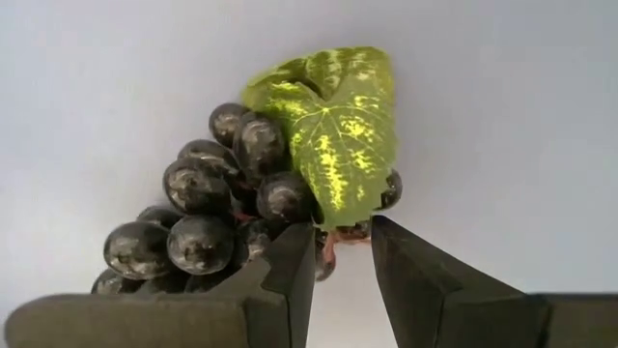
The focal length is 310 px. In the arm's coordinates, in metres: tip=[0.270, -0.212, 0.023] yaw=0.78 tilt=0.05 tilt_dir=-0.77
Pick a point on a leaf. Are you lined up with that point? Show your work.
Leaf: at (328, 127)
Spot straight below the gripper: (340, 231)
Error right in the picture ≈ -0.005 m
Error up in the picture ≈ 0.037 m
Picture right, in the arm's axes = (cos(yaw), sin(yaw)) = (cos(0.78), sin(0.78)) = (0.711, 0.703)
Picture up, in the arm's axes = (-sin(yaw), cos(yaw)) = (-0.703, 0.711)
Move = error right × picture right + error up × picture up = -0.005 × (0.711, 0.703) + 0.037 × (-0.703, 0.711) = (-0.030, 0.023) m
New position = tip + move = (0.270, -0.212) + (-0.030, 0.023) = (0.240, -0.189) m
Length of the move = √((-0.030)² + 0.023²) = 0.038 m
Lined up (within 0.02 m)? 0.038 ≥ 0.02, so no
